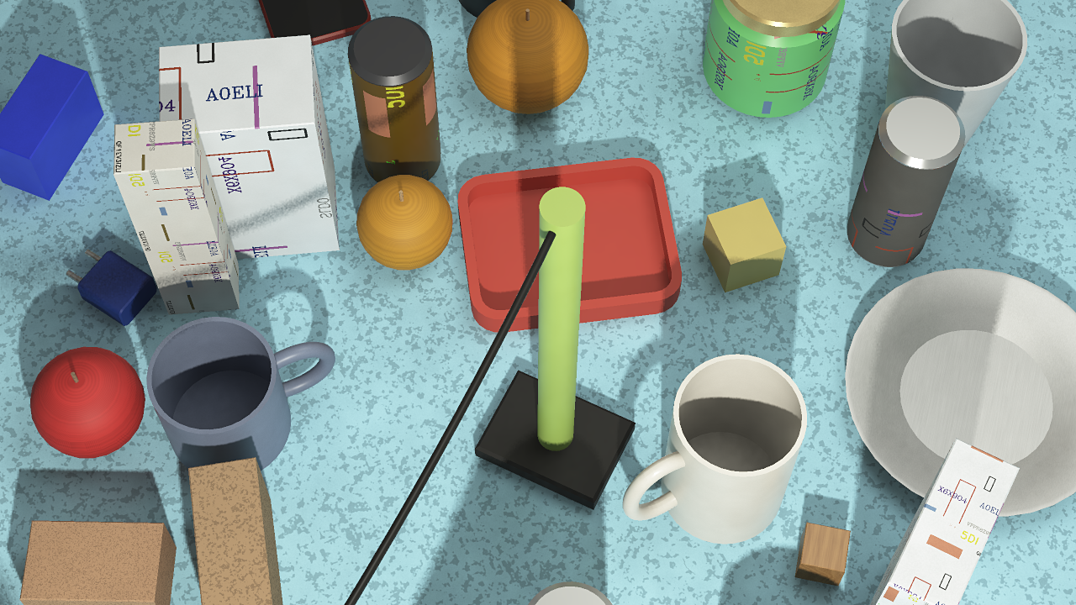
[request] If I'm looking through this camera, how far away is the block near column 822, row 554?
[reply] Around 109.5 cm
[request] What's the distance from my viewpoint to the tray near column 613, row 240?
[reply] Around 122.1 cm
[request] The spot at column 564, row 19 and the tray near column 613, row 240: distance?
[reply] Around 15.2 cm
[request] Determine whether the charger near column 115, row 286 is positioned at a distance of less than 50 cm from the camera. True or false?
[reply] False
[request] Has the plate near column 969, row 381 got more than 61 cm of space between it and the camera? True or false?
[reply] True
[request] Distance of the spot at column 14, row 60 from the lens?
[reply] Around 129.0 cm
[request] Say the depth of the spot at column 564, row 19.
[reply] Around 122.1 cm
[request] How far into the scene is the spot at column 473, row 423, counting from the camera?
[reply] Around 116.3 cm
